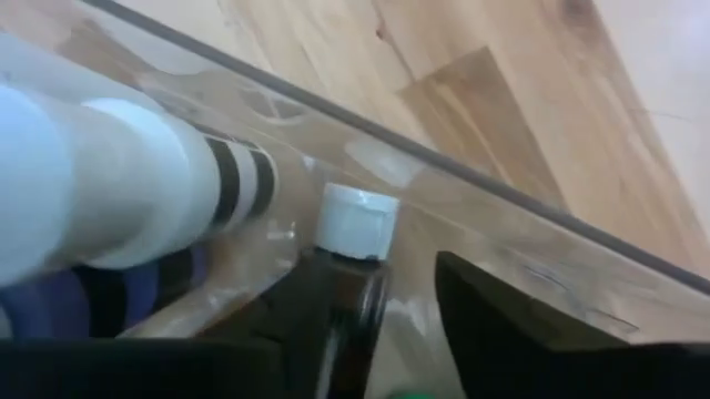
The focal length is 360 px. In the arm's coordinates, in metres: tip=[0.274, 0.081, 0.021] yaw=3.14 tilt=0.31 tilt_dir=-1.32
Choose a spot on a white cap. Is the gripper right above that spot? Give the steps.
White cap: pixel (355, 223)
Going straight down, the gripper lands at: (389, 245)
Offset right in the picture ≈ -0.010 m
Offset up in the picture ≈ 0.013 m
Picture right, in the arm's axes = (cos(yaw), sin(yaw)) = (cos(3.14), sin(3.14)) = (-1.000, 0.002)
Picture up, in the arm's axes = (-sin(yaw), cos(yaw)) = (-0.002, -1.000)
Move = offset right · picture right + offset up · picture up = -0.010 · (-1.000, 0.002) + 0.013 · (-0.002, -1.000) = (0.010, -0.013) m
Goal = tip + move = (0.274, 0.081) + (0.010, -0.013) = (0.284, 0.068) m
Length of the move = √(0.010² + (-0.013)²) = 0.016 m
Lined up (within 0.02 m)? 0.016 < 0.02, so yes
